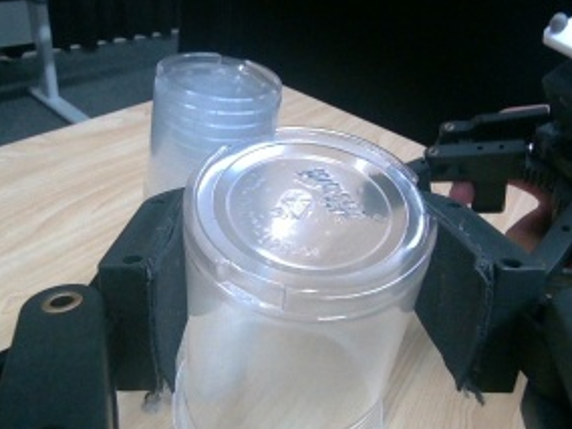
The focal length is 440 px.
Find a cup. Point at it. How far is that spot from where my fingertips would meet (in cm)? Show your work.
Where the fingertips would meet: pixel (297, 238), depth ≈ 11.4 cm
Cup: pixel (309, 226), depth ≈ 8.4 cm
Ahead = object depth − fingertip depth = 8.4 − 11.4 = -3.0 cm
Right of the fingertips ≈ 0.0 cm
Down from the fingertips ≈ -0.4 cm
Total distance = √(ahead² + right² + down²) = √((-3.0)² + 0.0² + (-0.4)²) = 3.0 cm
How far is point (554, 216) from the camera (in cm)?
21.6
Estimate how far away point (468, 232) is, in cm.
8.1
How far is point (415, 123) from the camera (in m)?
1.087
